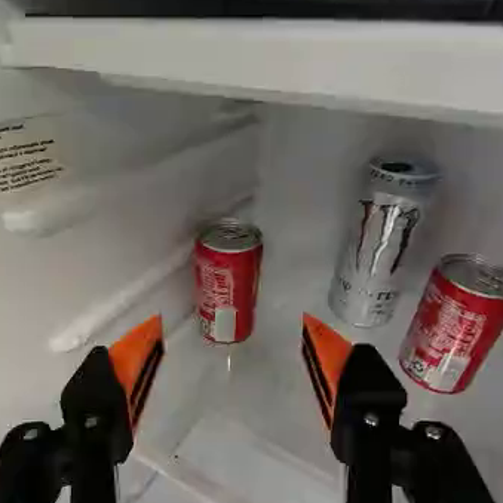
If the tall silver can @ (382,245) is struck on the side facing toward the small red can @ (229,282), which way does it get knocked from the camera's view, right or left? Answer: Right
In pixel coordinates, is x of the tall silver can @ (382,245) minus x of the small red can @ (229,282) positive or negative? Answer: Positive
